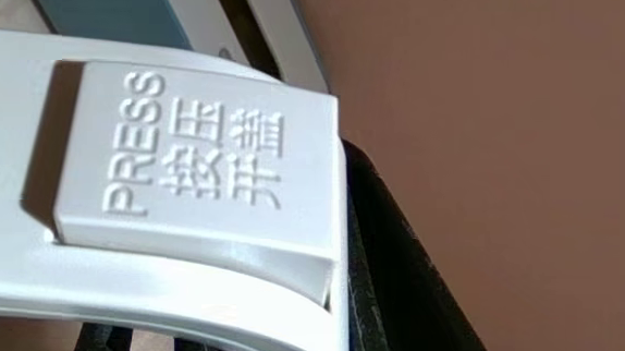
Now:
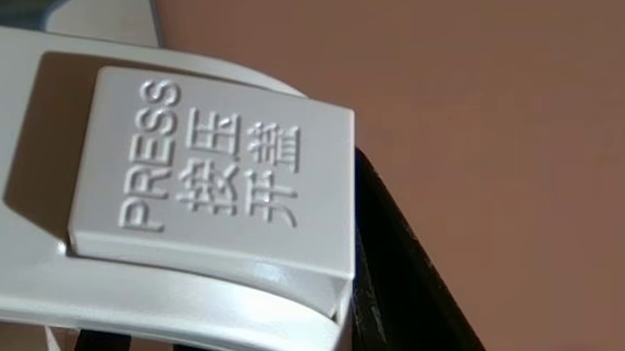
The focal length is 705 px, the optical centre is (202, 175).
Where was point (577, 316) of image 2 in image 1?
out of view
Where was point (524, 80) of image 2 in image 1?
out of view
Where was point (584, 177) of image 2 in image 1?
out of view
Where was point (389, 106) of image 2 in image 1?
out of view
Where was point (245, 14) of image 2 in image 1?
out of view
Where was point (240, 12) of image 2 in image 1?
out of view
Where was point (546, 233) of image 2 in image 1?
out of view
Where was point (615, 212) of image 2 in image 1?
out of view
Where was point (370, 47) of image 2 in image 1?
out of view
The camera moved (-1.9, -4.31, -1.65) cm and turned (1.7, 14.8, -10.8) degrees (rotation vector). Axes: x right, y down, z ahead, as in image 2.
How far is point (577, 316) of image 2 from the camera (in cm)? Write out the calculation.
Match in image 1: out of view, so can't triangulate
Depth ≈ 47.2 cm
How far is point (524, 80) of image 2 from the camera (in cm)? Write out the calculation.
Match in image 1: out of view, so can't triangulate
Depth ≈ 39.6 cm
